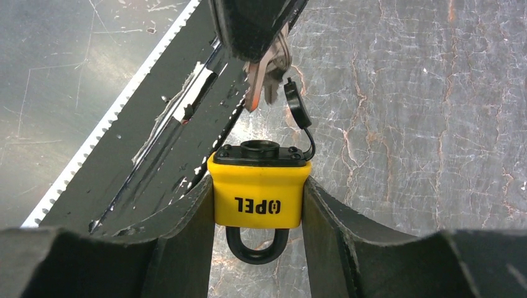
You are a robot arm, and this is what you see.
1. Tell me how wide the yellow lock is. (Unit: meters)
Around 0.042 meters.
